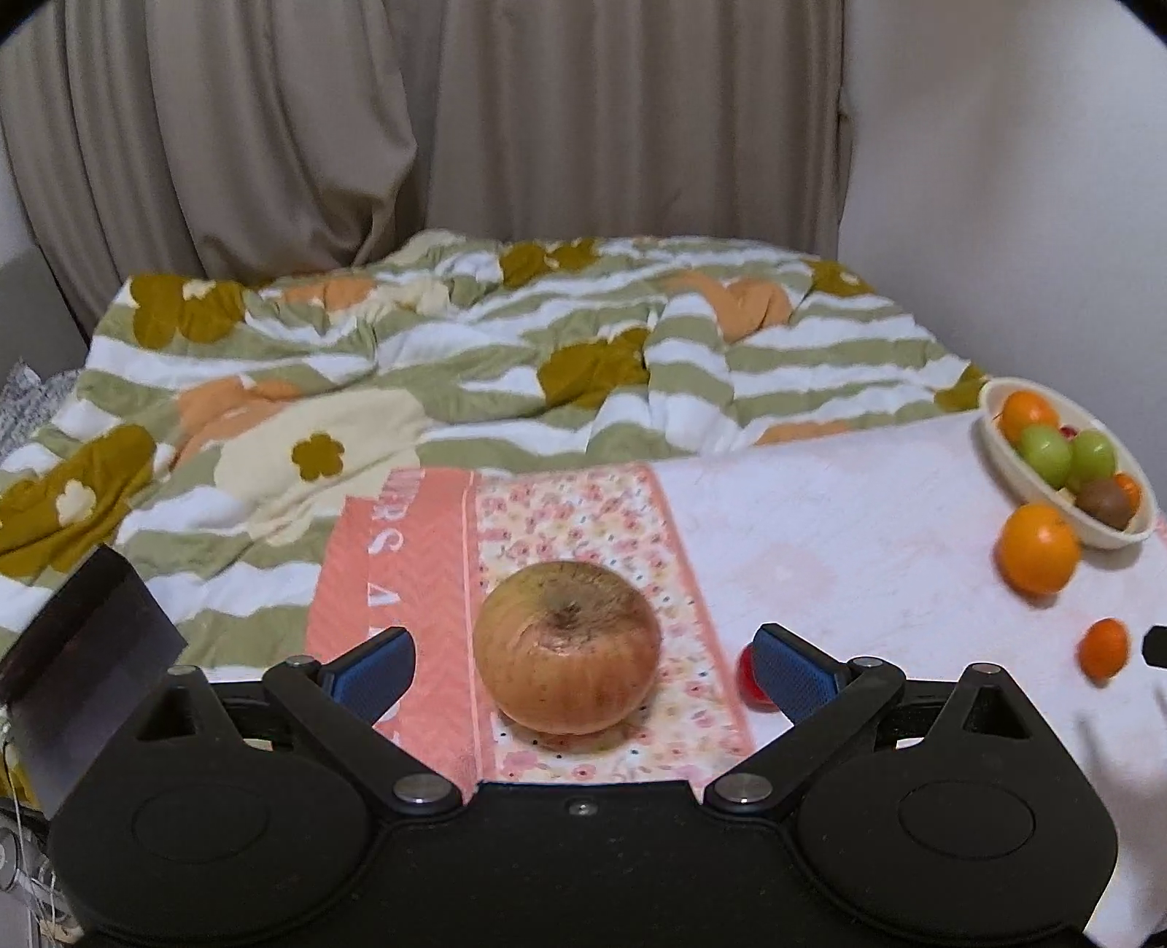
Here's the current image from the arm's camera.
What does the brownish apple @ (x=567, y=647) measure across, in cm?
~7 cm
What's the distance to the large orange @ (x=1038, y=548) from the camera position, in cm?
~24 cm
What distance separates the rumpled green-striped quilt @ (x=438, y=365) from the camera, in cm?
~75 cm
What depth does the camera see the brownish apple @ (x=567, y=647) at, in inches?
~7 in
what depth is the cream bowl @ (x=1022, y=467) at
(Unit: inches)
~11 in
